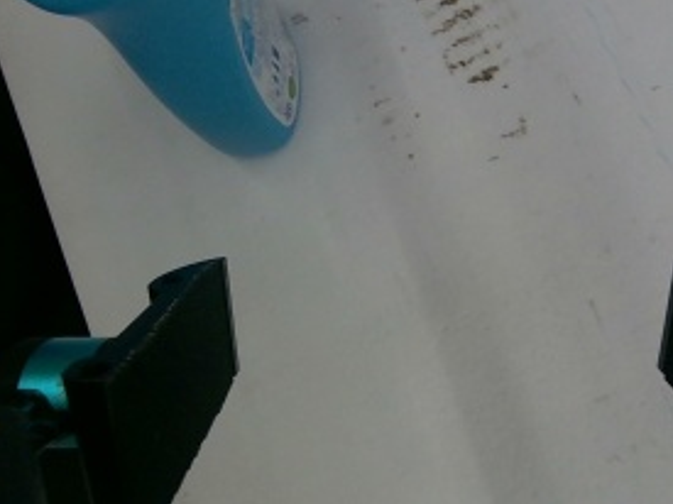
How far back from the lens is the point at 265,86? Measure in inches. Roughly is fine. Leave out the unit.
9
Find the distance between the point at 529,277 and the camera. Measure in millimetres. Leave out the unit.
248
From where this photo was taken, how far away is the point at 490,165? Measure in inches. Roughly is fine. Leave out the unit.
10
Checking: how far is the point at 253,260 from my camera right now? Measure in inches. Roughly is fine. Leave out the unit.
11
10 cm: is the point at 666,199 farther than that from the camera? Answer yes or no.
yes
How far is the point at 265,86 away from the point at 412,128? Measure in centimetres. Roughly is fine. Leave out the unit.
8
